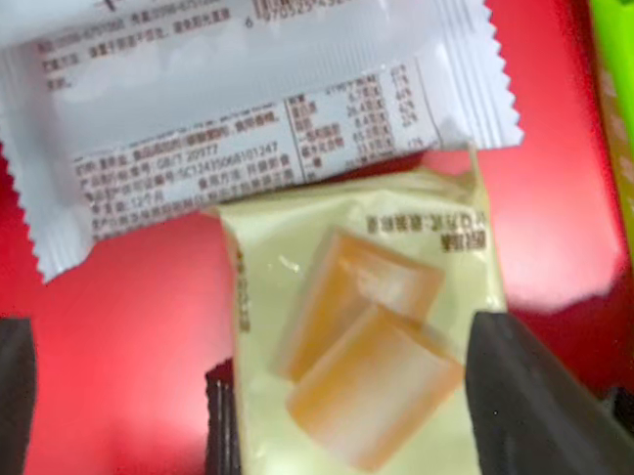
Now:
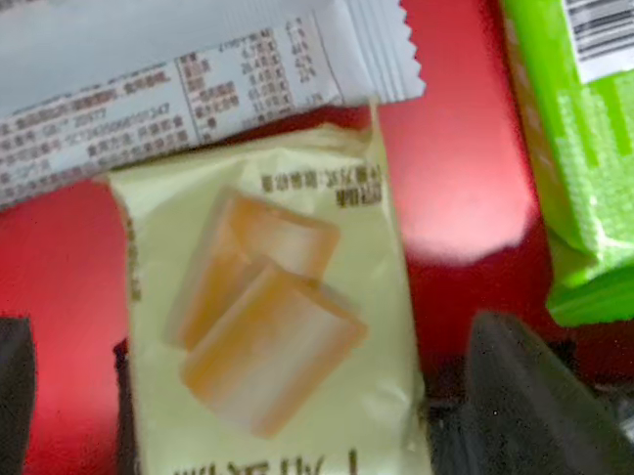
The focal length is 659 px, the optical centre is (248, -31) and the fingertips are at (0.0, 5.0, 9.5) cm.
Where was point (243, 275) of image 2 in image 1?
[348, 312]
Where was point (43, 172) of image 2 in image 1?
[156, 203]
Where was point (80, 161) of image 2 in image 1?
[192, 194]
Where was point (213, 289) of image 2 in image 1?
[319, 324]
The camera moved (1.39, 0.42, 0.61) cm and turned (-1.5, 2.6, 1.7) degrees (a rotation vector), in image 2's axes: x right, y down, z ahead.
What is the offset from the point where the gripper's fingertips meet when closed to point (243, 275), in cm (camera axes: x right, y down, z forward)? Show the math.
In image 1: (348, 312)
Lens distortion: small
Corrected for the turn = (348, 312) rotated by (1.5, -2.6, -1.7) degrees = (326, 286)
Shift in x = 326 − 243 = 83 px
Pixels from centre = 326 − 248 = 78 px
Depth = (focal length × move right − pixels from centre × move ahead) / shift = (659 × 1.39 − 78 × 0.61) / 83 = (916.01 − 47.58) / 83 = 868.43 / 83 = 10.5 cm
Right of the camera ≈ -0.1 cm
Down from the camera ≈ 4.6 cm
From the fingertips = (right, down, depth) − fingertips = (-0.1, 4.6, 10.5) − (0.0, 5.0, 9.5) = (-0.1, -0.4, 1.0) cm
Between the fingers? maybe
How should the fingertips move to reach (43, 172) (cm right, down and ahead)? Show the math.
In image 1: (156, 203)
Lens distortion: small
Corrected for the turn = (156, 203) rotated by (1.5, -2.6, -1.7) degrees = (133, 188)
Shift in x = 133 − 43 = 90 px
Pixels from centre = 133 − 248 = -115 px
Depth = (focal length × move right − pixels from centre × move ahead) / shift = (659 × 1.39 − (-115) × 0.61) / 90 = (916.01 − (-70.15)) / 90 = 986.16 / 90 = 11.0 cm
Right of the camera ≈ -3.4 cm
Down from the camera ≈ 3.2 cm
From the fingertips = (right, down, depth) − fingertips = (-3.4, 3.2, 11.0) − (0.0, 5.0, 9.5) = (-3.4, -1.8, 1.5) cm
Between the fingers? no
